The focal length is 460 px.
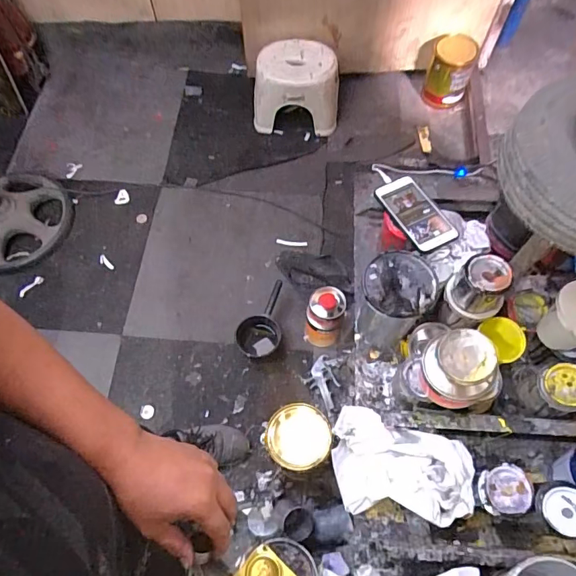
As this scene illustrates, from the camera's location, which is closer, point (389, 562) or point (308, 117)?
point (389, 562)

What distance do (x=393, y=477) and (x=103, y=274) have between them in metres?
1.221

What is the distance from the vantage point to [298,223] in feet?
5.468

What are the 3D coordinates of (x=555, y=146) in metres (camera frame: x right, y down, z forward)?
(0.290, -0.152, 0.514)

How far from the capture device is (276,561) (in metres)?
0.777

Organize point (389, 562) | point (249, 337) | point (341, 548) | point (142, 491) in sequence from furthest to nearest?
point (249, 337) > point (341, 548) > point (389, 562) > point (142, 491)

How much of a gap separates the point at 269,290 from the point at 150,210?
0.574 meters

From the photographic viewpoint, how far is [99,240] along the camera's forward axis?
162.1 centimetres

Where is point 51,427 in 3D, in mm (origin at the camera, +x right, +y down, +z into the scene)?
(-205, 121, 389)

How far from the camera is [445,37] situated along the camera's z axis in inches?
72.01

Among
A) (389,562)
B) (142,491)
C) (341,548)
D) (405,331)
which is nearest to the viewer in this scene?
(142,491)

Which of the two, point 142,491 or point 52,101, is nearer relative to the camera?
point 142,491

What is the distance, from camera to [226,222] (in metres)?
1.688

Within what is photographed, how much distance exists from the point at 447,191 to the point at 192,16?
1.489 metres

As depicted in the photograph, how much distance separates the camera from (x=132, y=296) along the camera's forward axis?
59.91 inches

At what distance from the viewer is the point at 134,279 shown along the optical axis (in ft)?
5.060

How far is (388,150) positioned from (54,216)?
4.150 feet

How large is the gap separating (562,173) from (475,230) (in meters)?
0.358

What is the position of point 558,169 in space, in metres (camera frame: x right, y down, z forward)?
(0.284, -0.124, 0.497)

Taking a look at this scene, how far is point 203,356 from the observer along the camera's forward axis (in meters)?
1.401

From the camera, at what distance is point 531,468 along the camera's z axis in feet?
2.429

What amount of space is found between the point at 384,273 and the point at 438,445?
0.910ft

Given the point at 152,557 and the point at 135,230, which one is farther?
the point at 135,230
